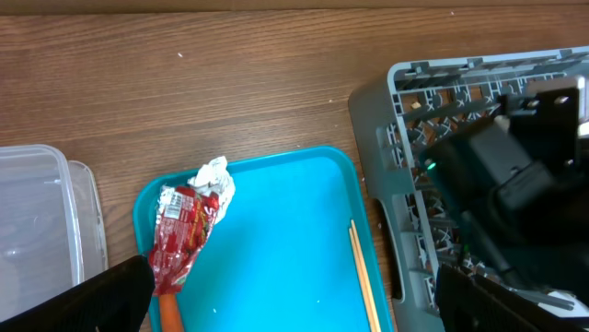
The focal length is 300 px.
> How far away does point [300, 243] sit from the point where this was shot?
Estimated at 42.3 cm.
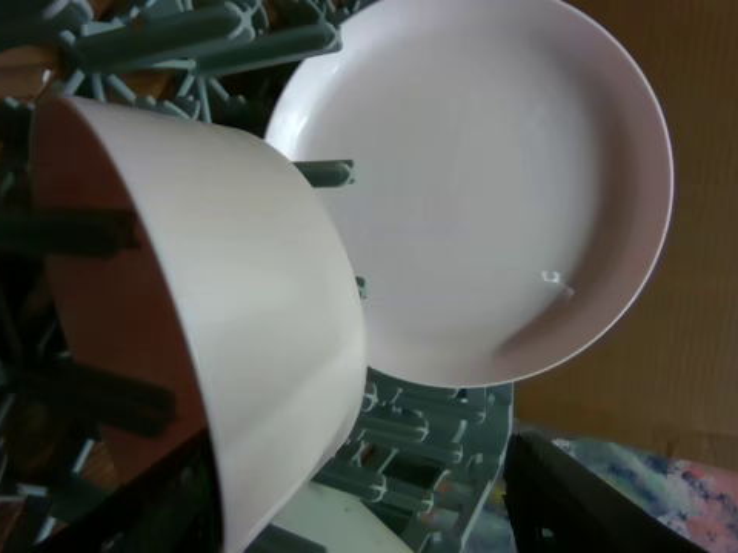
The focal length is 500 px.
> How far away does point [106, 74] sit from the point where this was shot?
Estimated at 18.6 cm.
